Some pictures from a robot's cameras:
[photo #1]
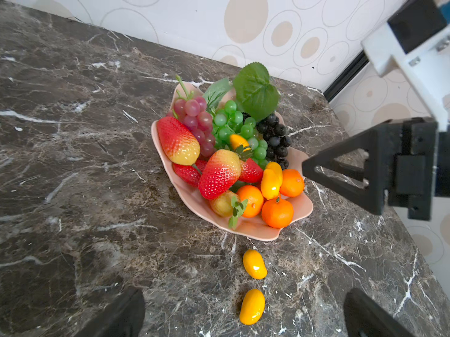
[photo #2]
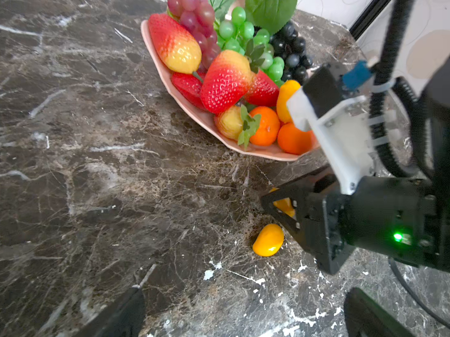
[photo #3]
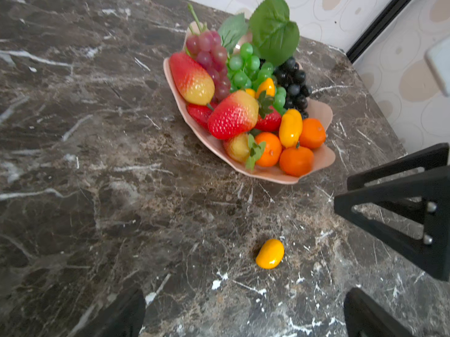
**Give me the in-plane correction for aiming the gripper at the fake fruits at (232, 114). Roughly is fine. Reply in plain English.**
That's 9 millimeters to the left and 52 millimeters up.

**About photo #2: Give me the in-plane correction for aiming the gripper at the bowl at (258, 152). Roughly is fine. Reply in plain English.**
It needs 16 millimeters to the right and 21 millimeters up.

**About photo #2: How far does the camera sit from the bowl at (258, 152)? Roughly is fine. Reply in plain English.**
Roughly 203 millimeters.

